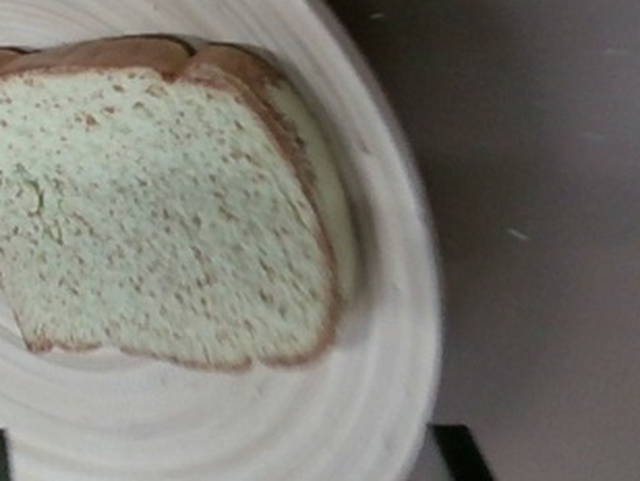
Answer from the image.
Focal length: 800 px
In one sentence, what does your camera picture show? It shows a close view of sliced bread, possibly a sandwich, on a light-coloured plate resting on a dark surface.
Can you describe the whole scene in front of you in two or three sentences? A slice of bread with a brown crust and a speckled, pale greenish-white face, with a pale layer showing along its right side, lies on a whitish round plate with faint circular ridges. The plate is cut off by the left side of the picture and rests on a plain dark greyish-brown surface with a few light flecks. Black gripper tips show near the bottom edge.
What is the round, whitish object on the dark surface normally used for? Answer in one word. Serving
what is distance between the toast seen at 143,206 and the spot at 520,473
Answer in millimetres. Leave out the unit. 168
